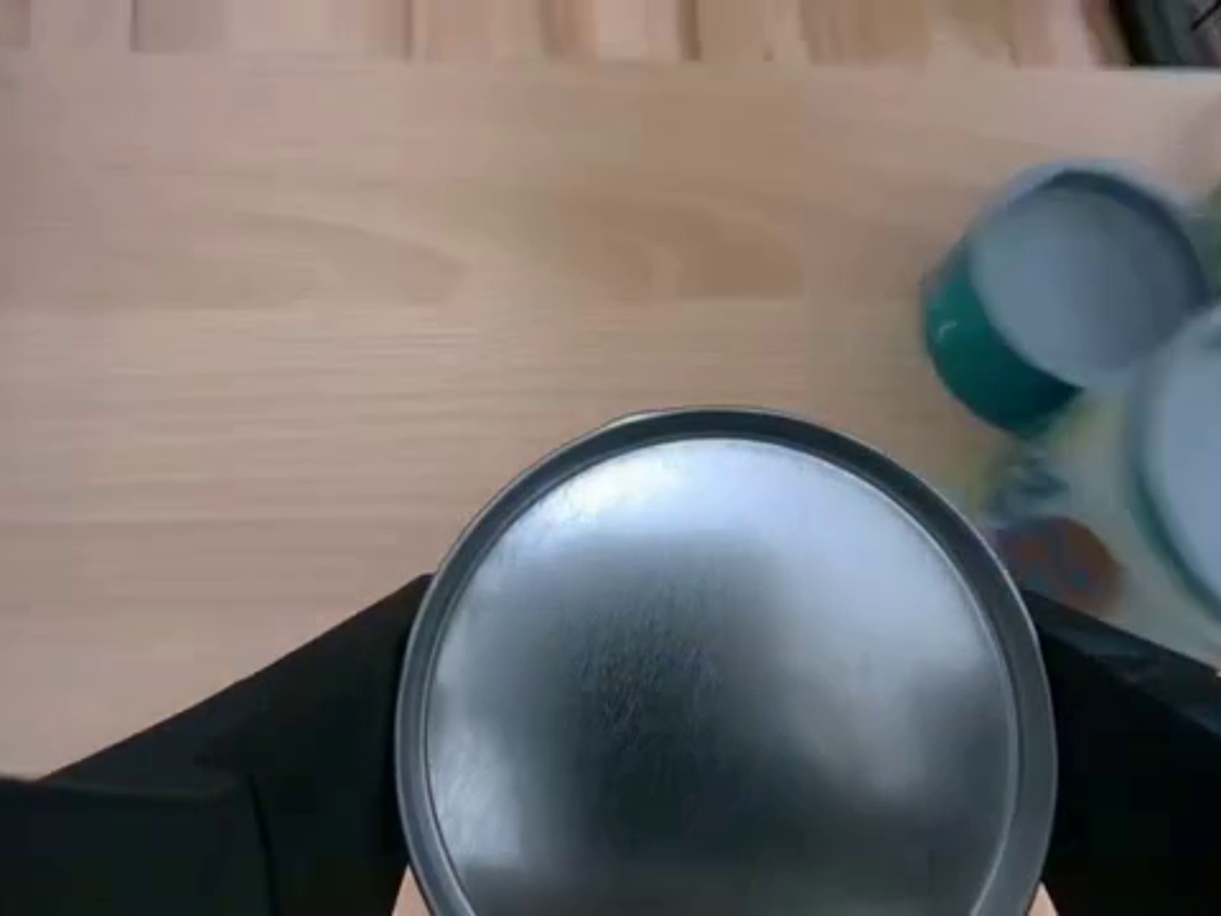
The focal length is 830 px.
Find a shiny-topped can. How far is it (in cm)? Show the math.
Pixel: (728, 721)
Endpoints: (405, 662), (1041, 662)
Apparent span = 1041 − 405 = 636 px
Real span ≈ 6.3 cm
Distance from the camera = focal length × real span ÷ apparent span = 830 × 6.3 ÷ 636 = 8.2 cm
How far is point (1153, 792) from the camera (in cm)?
7.0
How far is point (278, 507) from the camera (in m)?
0.207
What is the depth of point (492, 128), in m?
0.244
